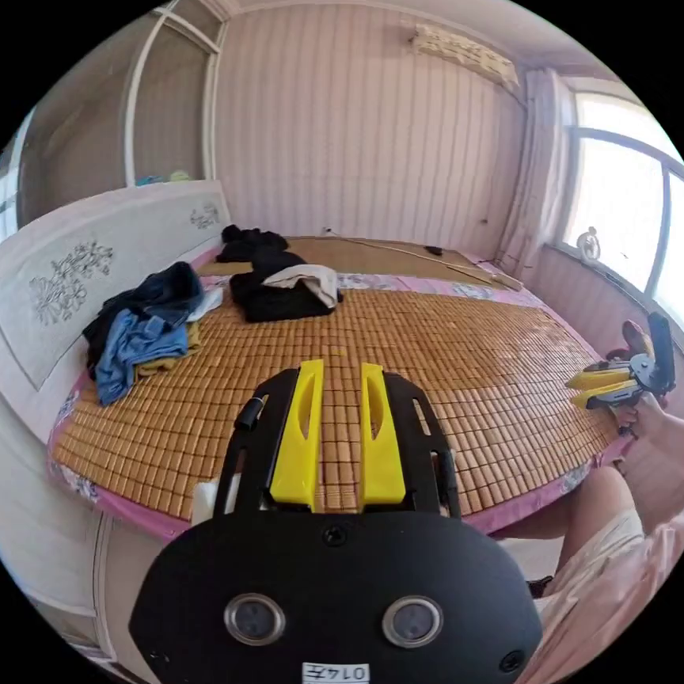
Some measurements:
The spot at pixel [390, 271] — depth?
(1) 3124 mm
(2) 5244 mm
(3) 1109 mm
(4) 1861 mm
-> 3
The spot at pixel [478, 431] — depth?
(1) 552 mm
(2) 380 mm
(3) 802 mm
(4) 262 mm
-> 2
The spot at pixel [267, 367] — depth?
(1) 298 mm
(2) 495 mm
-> 2
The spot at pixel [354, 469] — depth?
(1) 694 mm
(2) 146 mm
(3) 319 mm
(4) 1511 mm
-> 3
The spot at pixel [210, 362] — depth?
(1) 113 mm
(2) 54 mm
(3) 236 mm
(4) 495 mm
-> 4
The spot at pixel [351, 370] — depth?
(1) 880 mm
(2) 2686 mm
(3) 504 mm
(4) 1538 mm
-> 3
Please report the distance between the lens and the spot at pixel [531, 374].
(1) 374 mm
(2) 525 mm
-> 2
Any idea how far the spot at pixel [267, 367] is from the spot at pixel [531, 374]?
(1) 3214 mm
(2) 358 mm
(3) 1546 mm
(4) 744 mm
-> 4
